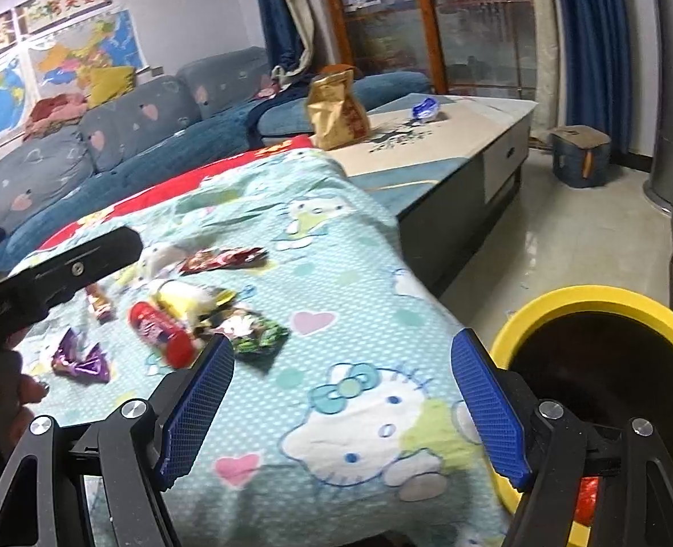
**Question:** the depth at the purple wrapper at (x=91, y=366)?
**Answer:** 0.27 meters

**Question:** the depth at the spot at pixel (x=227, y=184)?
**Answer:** 0.54 meters

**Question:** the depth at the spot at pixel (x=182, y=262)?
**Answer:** 0.42 meters

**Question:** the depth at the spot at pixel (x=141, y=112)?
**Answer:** 2.17 meters

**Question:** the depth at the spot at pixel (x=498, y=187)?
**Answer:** 1.18 meters

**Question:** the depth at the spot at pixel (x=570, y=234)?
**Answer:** 1.14 meters

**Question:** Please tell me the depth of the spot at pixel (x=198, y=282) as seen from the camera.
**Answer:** 0.37 meters

